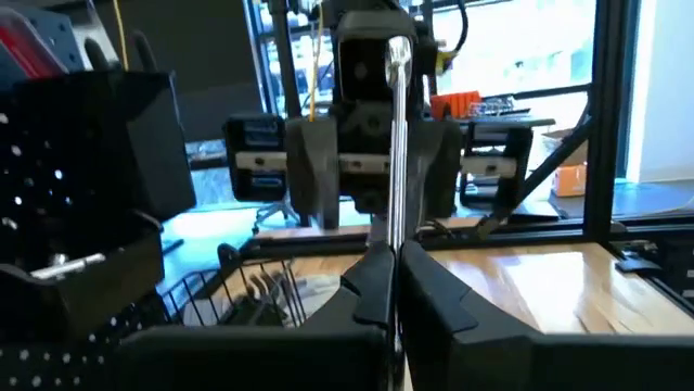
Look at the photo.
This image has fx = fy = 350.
Tell me how far into the scene the surface at (226, 72) sits, measured from the camera. Answer in centimetres. Return JSON.
Answer:
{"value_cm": 258.8}
Estimate the true distance between the surface at (101, 87) and the surface at (245, 142). Answer in centimetres. Return JSON.
Answer:
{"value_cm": 14.1}
Which is farther out, the surface at (101, 87) or the surface at (536, 352)? Return JSON.
Answer:
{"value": "surface at (101, 87)"}
